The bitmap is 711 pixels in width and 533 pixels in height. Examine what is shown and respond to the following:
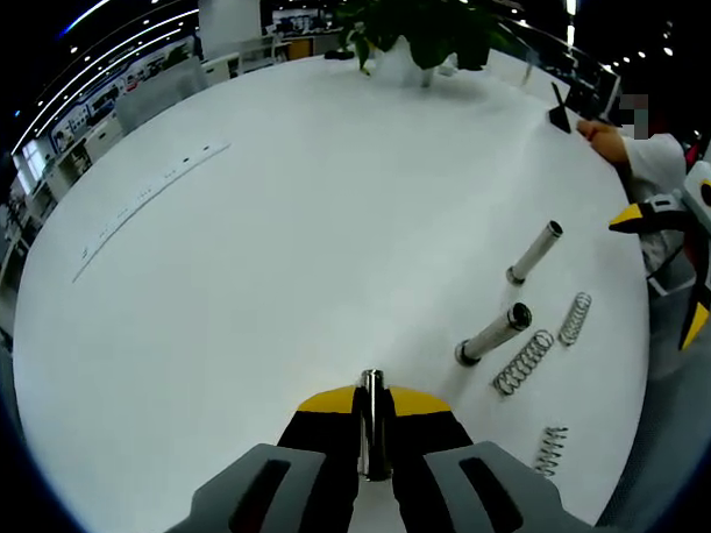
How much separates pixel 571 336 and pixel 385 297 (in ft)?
0.478

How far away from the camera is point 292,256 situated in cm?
17.1

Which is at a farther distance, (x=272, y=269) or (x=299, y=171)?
(x=299, y=171)

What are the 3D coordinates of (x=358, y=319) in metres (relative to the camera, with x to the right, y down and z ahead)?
(0.002, 0.032, 0.146)

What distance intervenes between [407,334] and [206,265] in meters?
0.154

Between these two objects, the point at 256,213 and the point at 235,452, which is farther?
the point at 256,213

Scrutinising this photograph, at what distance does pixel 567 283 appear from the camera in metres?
0.159

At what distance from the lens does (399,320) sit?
0.477 feet

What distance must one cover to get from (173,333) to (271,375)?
0.271 ft

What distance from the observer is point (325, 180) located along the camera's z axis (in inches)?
8.66

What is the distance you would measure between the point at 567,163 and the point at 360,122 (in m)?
0.381

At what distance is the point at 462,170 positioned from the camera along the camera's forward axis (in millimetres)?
238

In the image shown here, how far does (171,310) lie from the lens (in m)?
0.145

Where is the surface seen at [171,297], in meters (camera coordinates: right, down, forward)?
(-0.142, 0.023, 0.151)

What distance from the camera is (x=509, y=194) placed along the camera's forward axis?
0.220 metres

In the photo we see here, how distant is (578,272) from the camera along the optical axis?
6.51 inches

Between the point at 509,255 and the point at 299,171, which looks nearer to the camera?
the point at 509,255
